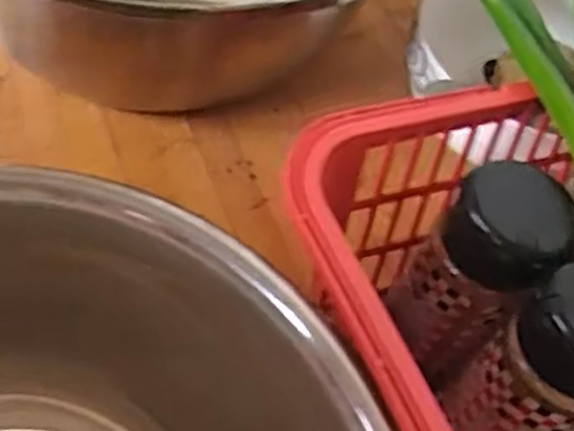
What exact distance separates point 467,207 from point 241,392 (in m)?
0.10

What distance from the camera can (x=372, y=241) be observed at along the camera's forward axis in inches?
13.52

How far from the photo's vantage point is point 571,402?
0.918ft

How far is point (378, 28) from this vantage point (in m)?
0.51

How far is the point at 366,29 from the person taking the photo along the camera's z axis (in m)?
0.50

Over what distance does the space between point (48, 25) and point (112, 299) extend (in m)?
0.14

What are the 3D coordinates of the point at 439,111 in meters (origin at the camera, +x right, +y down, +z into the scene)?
(0.055, -0.039, 0.300)

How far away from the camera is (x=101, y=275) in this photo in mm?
272

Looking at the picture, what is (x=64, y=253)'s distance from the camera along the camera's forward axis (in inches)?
10.61

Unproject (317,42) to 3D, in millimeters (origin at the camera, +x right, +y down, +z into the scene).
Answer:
(16, -91, 411)

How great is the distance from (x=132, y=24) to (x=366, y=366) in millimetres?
168

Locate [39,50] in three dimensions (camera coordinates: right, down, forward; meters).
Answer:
(-0.125, -0.082, 0.374)

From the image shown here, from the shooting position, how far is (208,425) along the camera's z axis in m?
0.27

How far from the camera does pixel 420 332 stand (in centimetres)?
32.3

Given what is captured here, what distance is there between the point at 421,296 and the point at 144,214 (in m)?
0.11

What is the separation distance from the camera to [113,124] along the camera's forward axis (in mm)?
405

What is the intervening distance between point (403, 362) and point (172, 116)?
0.718ft
